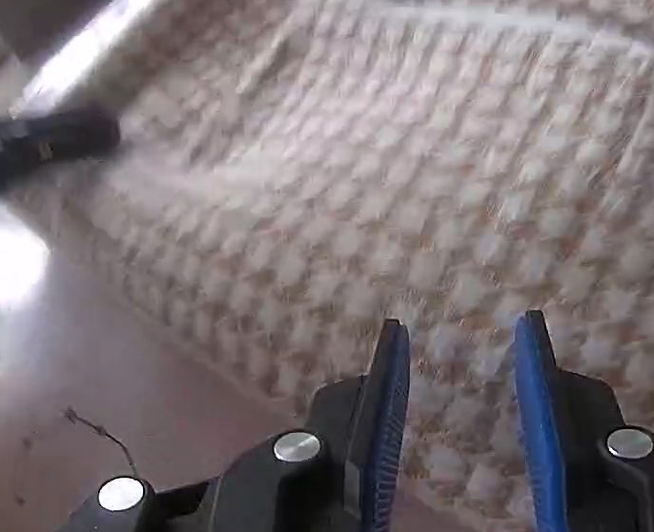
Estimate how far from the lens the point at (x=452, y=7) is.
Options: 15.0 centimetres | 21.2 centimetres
21.2 centimetres
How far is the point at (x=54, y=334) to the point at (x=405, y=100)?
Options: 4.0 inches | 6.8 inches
6.8 inches
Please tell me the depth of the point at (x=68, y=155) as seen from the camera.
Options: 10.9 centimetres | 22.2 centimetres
22.2 centimetres
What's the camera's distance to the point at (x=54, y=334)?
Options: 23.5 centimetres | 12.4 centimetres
23.5 centimetres
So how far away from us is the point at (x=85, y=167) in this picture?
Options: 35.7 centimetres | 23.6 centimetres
23.6 centimetres
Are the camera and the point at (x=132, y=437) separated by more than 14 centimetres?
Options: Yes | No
Yes
